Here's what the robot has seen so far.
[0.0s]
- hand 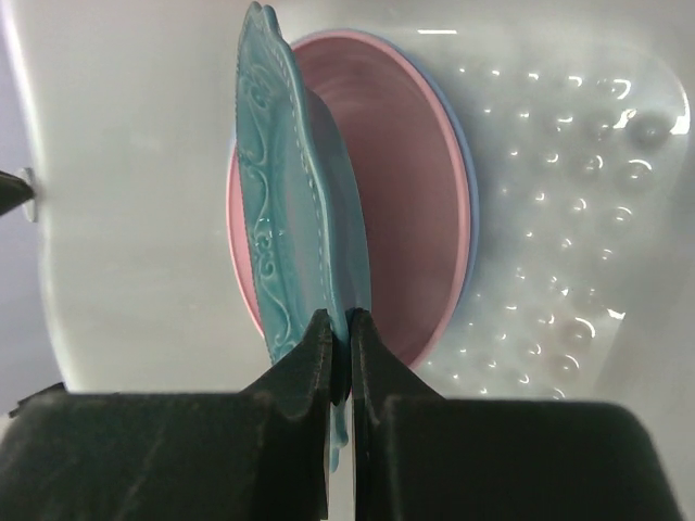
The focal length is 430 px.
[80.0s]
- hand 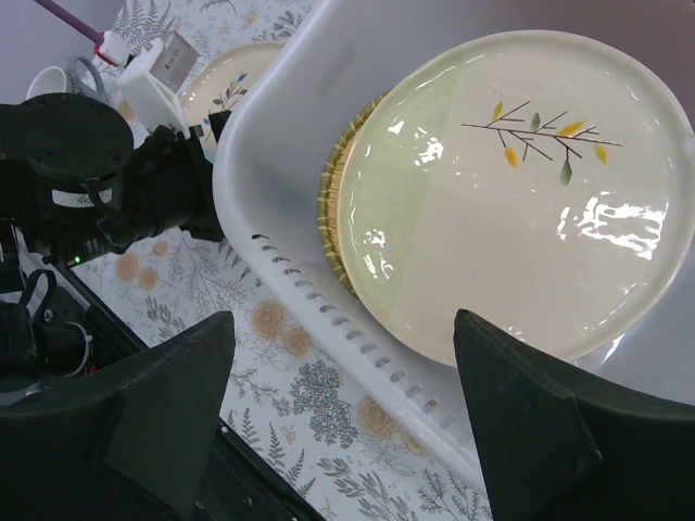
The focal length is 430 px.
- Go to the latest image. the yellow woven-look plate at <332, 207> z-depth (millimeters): 328
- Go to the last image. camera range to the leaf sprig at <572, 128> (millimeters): 246
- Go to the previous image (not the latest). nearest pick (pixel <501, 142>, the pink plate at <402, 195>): pixel <501, 142>
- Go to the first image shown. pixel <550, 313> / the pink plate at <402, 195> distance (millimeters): 95
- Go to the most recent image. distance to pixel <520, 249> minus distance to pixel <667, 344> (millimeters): -60
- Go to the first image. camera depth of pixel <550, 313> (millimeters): 200
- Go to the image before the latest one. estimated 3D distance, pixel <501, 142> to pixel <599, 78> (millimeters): 46
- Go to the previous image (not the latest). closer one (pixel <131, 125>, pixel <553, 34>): pixel <553, 34>
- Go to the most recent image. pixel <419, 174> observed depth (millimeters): 289
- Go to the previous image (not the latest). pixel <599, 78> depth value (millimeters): 169
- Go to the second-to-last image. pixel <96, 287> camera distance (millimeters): 289
